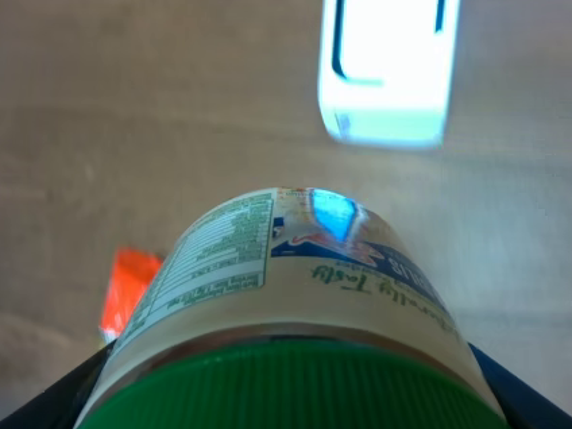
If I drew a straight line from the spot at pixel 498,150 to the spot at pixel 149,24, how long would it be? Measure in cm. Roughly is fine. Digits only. 35
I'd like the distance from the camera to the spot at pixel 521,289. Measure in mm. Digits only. 305
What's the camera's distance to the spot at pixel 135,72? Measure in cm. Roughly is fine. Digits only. 43
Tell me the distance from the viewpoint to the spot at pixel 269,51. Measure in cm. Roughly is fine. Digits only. 39
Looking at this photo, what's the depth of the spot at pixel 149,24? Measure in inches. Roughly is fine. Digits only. 17
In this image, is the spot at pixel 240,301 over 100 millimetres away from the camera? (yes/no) no
